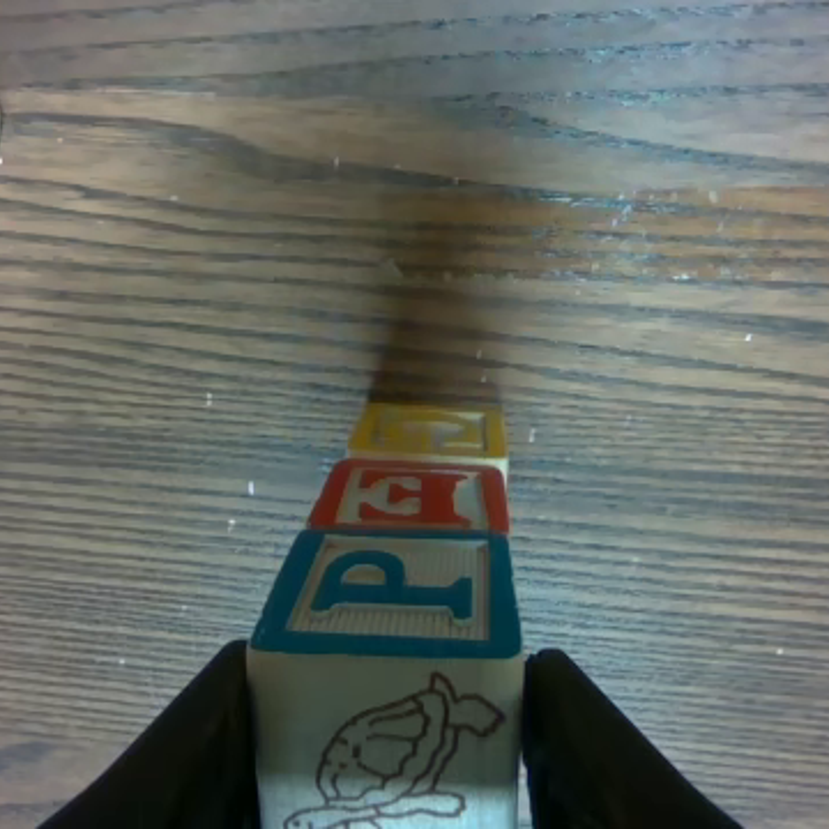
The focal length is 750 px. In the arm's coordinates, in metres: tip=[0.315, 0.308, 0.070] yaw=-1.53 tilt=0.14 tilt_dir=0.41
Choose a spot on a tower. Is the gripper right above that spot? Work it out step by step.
Tower: pixel (408, 493)
Spot straight below the gripper: (413, 685)
Offset right in the picture ≈ -0.002 m
Offset up in the picture ≈ 0.013 m
Picture right, in the arm's axes = (cos(yaw), sin(yaw)) = (cos(-1.53), sin(-1.53)) = (0.041, -0.999)
Picture up, in the arm's axes = (-sin(yaw), cos(yaw)) = (0.999, 0.041)
Move = offset right × picture right + offset up × picture up = -0.002 × (0.041, -0.999) + 0.013 × (0.999, 0.041) = (0.013, 0.003) m
New position = tip + move = (0.315, 0.308) + (0.013, 0.003) = (0.328, 0.311) m
Length of the move = √(0.013² + 0.003²) = 0.013 m
Lined up (within 0.02 m)? 0.013 < 0.02, so yes
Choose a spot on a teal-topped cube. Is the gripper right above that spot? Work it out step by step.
Teal-topped cube: pixel (383, 590)
Spot straight below the gripper: (413, 685)
Offset right in the picture ≈ -0.003 m
Offset up in the picture ≈ 0.013 m
Picture right, in the arm's axes = (cos(yaw), sin(yaw)) = (cos(-1.53), sin(-1.53)) = (0.041, -0.999)
Picture up, in the arm's axes = (-sin(yaw), cos(yaw)) = (0.999, 0.041)
Move = offset right × picture right + offset up × picture up = -0.003 × (0.041, -0.999) + 0.013 × (0.999, 0.041) = (0.013, 0.004) m
New position = tip + move = (0.315, 0.308) + (0.013, 0.004) = (0.328, 0.312) m
Length of the move = √(0.013² + 0.004²) = 0.014 m
Lined up (within 0.02 m)? 0.014 < 0.02, so yes
